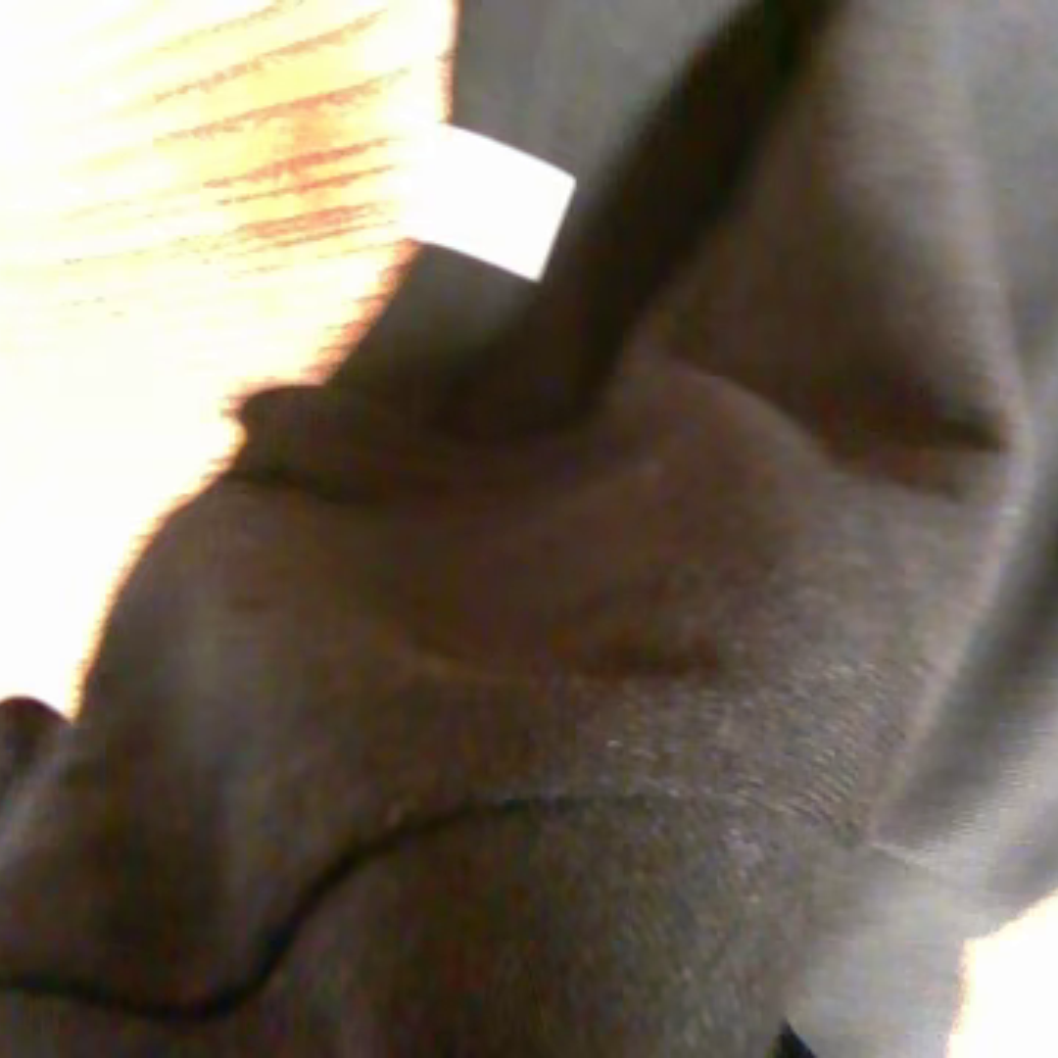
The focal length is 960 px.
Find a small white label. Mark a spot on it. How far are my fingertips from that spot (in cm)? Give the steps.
Where the fingertips would meet: at (619, 870), depth ≈ 9.5 cm
Small white label: at (489, 201), depth ≈ 23.0 cm
Forward = object depth - fingertip depth = 23.0 - 9.5 = 13.5 cm
Right of the fingertips ≈ -3.3 cm
Down from the fingertips ≈ -11.4 cm
Straight-line distance = √(forward² + right² + down²) = √(13.5² + (-3.3)² + (-11.4)²) = 18.0 cm
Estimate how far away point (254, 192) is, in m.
0.228
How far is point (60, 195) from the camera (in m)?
0.223
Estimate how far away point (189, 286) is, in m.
0.235
